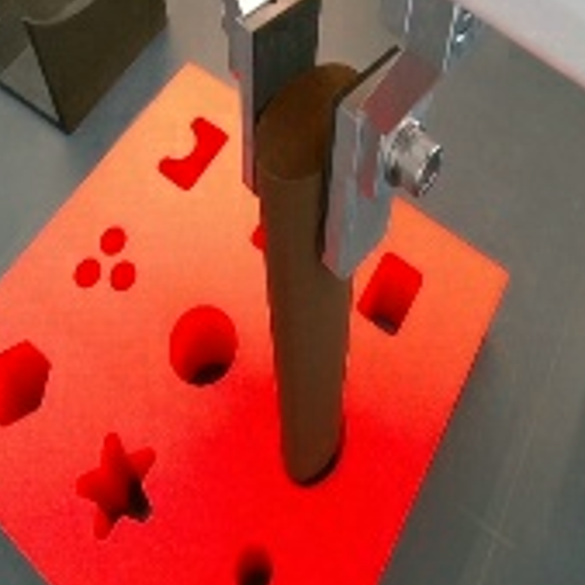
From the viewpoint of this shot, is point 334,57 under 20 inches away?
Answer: yes
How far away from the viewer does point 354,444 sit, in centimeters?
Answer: 25.6 centimeters
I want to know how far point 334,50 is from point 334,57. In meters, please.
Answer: 0.006 meters
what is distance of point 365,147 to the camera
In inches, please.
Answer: 4.3 inches
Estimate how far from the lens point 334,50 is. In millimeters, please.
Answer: 444 millimeters
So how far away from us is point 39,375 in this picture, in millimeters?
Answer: 293 millimeters
